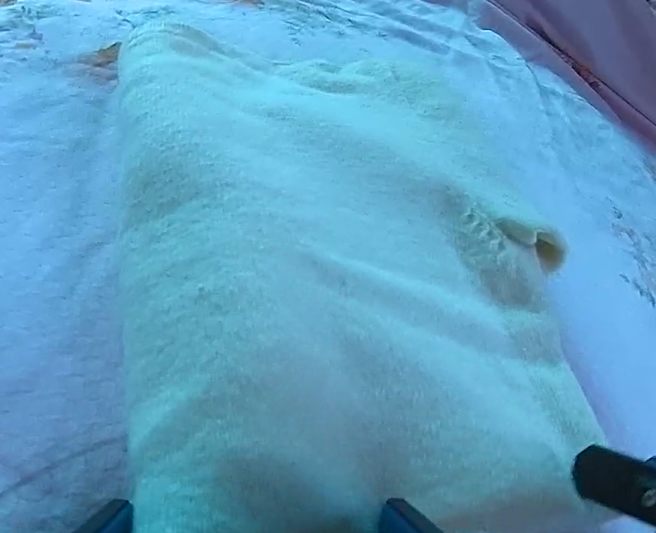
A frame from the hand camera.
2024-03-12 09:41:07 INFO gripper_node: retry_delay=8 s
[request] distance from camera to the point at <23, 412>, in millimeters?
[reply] 145
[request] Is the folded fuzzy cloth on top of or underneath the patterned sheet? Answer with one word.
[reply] On
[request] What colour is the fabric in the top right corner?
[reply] Pinkish purple
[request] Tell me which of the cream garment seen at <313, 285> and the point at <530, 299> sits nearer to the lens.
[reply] cream garment seen at <313, 285>
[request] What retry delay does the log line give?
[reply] 8 s
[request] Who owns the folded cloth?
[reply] I can't tell who owns it from the photo.
